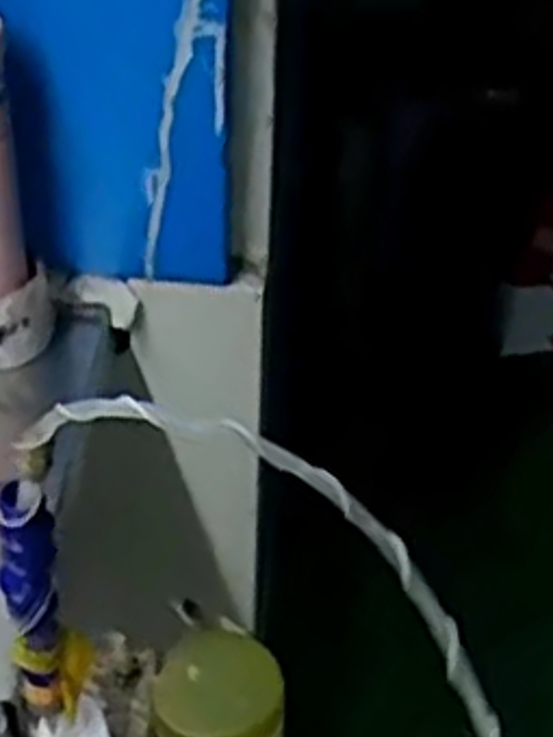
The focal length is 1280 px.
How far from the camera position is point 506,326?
7.912ft

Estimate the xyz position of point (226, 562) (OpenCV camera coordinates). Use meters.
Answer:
(-0.045, 0.177, 1.161)

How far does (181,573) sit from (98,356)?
0.832 ft

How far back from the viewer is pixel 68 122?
929mm

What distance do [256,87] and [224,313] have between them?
16.7cm

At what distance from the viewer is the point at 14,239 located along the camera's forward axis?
89.6 cm

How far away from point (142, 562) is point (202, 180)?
0.374 meters

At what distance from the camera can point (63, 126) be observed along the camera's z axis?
93.2 centimetres

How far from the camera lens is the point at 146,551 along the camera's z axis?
3.751 ft

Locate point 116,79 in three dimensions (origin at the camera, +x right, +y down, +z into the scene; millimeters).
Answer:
(-107, -195, 905)

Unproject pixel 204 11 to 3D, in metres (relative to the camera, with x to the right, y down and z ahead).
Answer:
(-0.045, -0.231, 0.866)

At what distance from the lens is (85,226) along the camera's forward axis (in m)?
0.967

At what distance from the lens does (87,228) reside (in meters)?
0.967

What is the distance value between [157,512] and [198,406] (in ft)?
0.486

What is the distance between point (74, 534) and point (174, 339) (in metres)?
0.230

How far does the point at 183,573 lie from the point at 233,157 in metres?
0.391

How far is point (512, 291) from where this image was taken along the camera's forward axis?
2.358 meters

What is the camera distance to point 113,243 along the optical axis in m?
0.971

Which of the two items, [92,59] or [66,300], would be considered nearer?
[92,59]
